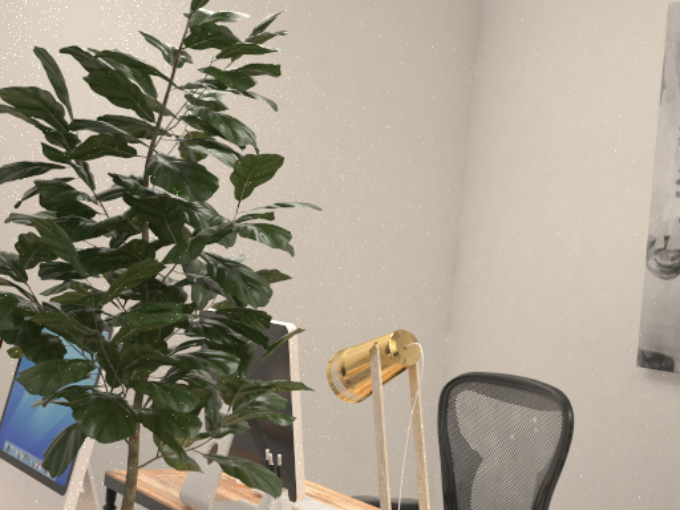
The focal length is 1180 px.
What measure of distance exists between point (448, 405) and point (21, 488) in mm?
1530

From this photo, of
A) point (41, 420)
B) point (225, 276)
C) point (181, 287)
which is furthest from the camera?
point (41, 420)

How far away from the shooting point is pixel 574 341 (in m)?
4.03

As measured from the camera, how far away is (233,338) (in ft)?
5.50

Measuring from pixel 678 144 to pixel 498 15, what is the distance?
1.19 metres

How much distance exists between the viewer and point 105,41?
3889 mm

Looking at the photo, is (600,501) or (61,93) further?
(600,501)

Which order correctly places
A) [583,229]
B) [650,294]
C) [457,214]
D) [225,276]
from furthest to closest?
[457,214] > [583,229] > [650,294] > [225,276]

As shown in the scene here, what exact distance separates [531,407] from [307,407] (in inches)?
46.8

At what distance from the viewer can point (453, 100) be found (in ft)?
15.2

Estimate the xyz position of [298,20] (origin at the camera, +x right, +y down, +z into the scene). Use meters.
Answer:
(-0.15, -0.84, 4.24)

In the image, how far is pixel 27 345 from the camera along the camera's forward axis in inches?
60.1

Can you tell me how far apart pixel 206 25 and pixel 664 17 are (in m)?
2.63

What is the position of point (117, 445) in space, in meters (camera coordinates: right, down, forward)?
(-0.72, 0.62, 3.98)

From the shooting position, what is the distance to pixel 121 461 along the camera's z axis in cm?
399

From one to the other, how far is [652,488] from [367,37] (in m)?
1.93

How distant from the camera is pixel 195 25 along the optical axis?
60.0 inches

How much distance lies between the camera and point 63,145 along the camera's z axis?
5.30 ft

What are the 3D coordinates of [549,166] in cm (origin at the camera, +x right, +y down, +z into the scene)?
(76, -32, 423)

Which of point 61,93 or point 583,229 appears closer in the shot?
point 61,93

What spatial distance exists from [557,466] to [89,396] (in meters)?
1.94

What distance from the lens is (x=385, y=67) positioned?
4.45 m

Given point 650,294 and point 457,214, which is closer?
point 650,294
